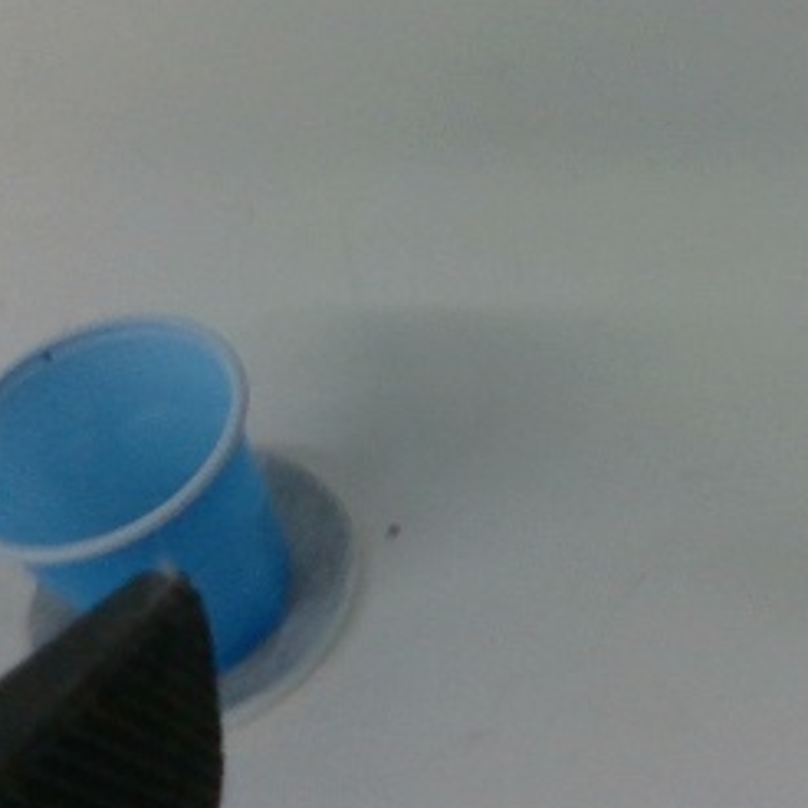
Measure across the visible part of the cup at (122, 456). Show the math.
True span ≈ 8.9 cm
Edge pixels: (15, 368), (288, 593)
Span in pixels = √((288 - 15)² + (593 - 368)²) = 354 px
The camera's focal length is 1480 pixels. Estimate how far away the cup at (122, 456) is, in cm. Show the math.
Depth = focal length × true span / span in pixels = 1480 × 8.9 / 354 = 37.2 cm
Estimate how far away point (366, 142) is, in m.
0.529
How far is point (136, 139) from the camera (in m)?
0.551
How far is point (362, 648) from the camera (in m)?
0.379
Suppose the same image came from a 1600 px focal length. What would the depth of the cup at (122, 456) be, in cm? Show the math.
Depth = focal length × true span / span in pixels = 1600 × 8.9 / 354 = 40.2 cm
